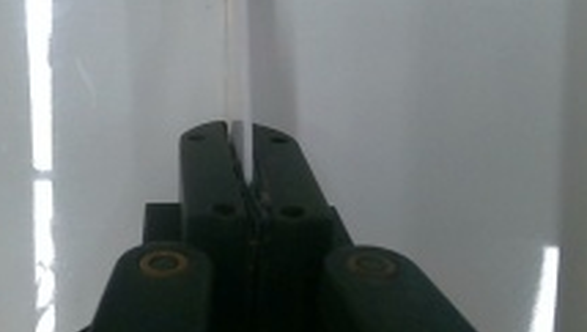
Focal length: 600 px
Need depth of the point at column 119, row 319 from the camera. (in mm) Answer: 67 millimeters.
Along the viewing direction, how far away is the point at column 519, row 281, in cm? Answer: 19.4 centimeters.
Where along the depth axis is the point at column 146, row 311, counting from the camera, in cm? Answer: 6.9 centimeters.
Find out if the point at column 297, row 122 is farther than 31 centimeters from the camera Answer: No.
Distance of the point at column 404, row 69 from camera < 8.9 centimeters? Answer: No.
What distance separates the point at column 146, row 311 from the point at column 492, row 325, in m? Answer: 0.150 meters.
